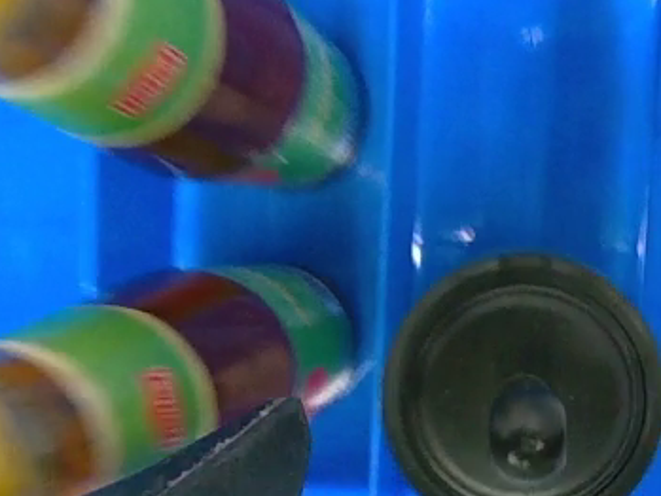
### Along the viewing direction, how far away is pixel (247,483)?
12.1 cm.

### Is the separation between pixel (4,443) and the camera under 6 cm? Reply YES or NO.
NO.

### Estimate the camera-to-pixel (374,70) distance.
28.0 cm.

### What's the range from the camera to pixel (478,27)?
27.6 cm.

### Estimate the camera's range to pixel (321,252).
29.0 cm.

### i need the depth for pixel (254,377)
18.3 cm.

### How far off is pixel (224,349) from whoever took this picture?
17.6 cm.

